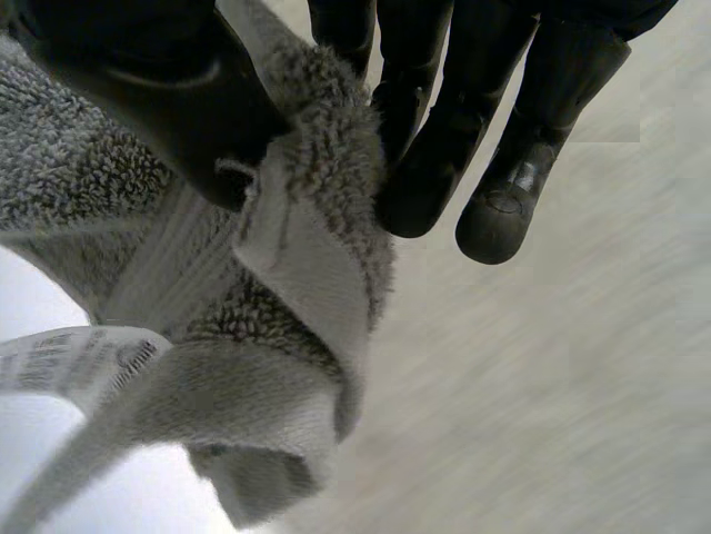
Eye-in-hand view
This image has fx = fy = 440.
Tell me how far into the scene point x=700, y=356 sits, measured from the camera. No need to be exact.
47 cm.

From where this photo was taken, how far away is point x=604, y=302? No need to be exact.
49 cm.

the camera and point x=587, y=384 less than 110 cm apart? True or false?
True.

What distance is point x=567, y=241 from the camera at? No need to be exact.
50 cm.

